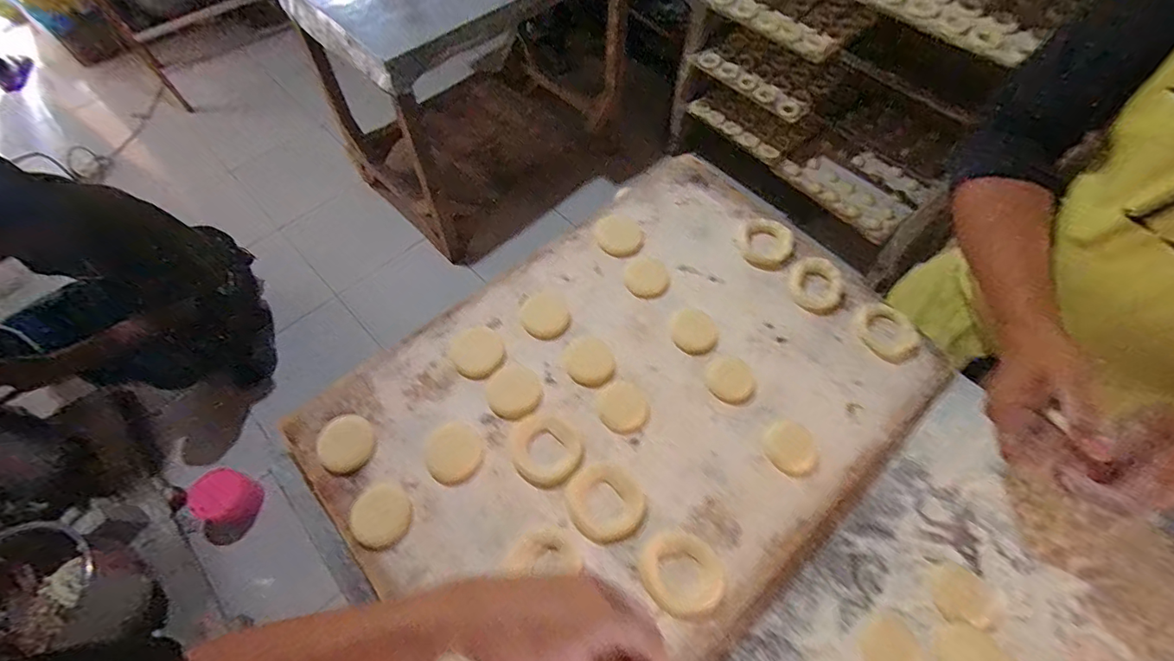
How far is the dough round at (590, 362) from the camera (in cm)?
53.8
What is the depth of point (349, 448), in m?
0.479
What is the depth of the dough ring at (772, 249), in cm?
60.8
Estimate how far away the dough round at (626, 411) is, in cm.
51.2
